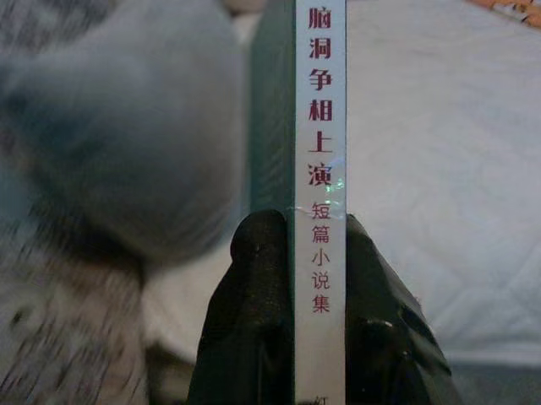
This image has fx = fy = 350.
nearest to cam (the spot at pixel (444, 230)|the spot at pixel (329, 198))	The spot at pixel (329, 198).
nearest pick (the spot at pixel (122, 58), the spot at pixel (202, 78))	The spot at pixel (122, 58).
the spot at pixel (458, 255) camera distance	366 millimeters.
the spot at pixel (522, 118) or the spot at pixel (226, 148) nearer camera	The spot at pixel (226, 148).
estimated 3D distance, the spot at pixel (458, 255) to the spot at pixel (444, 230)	30 millimeters.
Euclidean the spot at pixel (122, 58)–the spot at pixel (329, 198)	277 millimeters.
